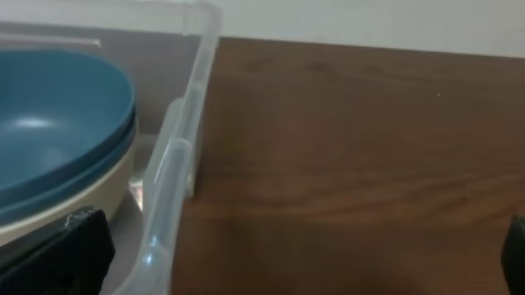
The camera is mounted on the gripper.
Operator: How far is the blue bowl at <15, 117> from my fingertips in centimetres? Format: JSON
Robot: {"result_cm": 31.4}
